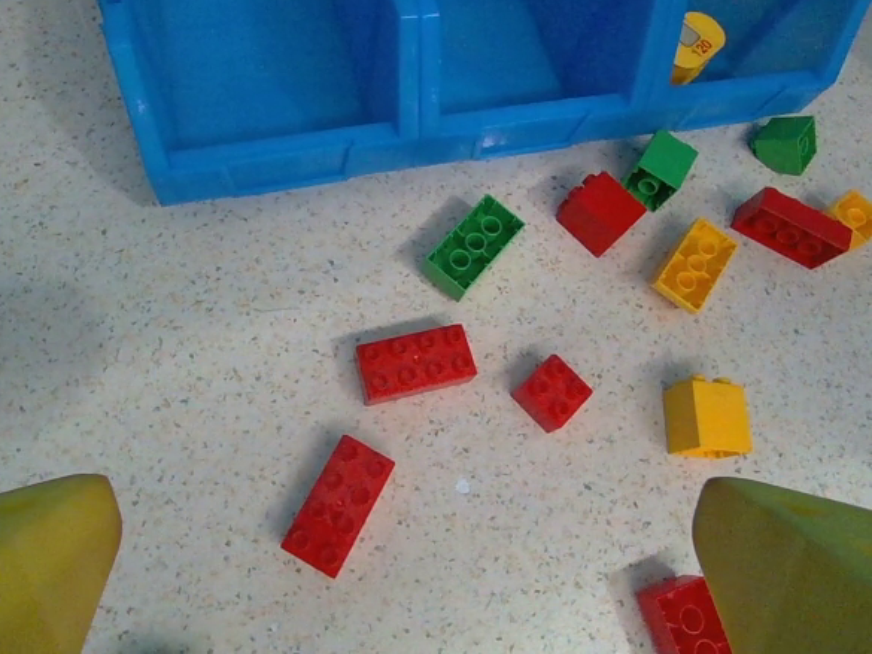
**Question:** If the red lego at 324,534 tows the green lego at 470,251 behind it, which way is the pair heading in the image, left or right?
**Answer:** Left.

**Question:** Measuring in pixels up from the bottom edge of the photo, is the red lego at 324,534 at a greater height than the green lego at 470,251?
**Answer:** No.

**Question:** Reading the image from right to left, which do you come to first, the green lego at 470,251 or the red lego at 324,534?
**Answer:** The green lego.

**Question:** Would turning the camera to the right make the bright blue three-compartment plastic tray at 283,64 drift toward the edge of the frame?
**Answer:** Yes.

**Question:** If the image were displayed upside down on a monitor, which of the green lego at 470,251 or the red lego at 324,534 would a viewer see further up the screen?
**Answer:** The red lego.

